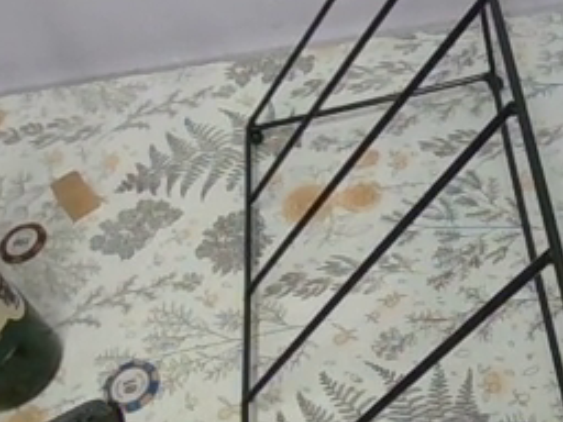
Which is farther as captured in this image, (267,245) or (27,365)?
(267,245)

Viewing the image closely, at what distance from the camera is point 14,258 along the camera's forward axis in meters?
0.774

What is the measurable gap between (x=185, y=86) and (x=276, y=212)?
19.0cm

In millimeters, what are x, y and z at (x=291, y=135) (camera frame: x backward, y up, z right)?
(-767, 59, 10)

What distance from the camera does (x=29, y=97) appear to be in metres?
0.914

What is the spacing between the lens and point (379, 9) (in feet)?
2.691

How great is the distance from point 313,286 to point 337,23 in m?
0.278

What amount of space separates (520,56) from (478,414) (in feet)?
1.040

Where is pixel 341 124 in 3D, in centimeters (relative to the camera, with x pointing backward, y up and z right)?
(-75.6, 6.7, 5.0)

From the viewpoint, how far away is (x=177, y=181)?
0.772 m

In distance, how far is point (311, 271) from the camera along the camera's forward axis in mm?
667

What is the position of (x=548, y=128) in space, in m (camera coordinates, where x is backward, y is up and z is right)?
(-0.682, 0.060, 0.195)

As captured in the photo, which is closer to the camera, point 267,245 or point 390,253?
point 390,253

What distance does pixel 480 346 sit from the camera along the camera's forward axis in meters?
0.580

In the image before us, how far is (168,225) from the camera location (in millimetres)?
744

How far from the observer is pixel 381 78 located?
777mm

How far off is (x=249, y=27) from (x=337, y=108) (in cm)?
13.8

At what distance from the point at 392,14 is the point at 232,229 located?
242 mm

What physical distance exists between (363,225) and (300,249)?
1.91 inches

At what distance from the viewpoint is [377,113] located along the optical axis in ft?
2.459

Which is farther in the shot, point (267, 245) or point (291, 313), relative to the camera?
point (267, 245)
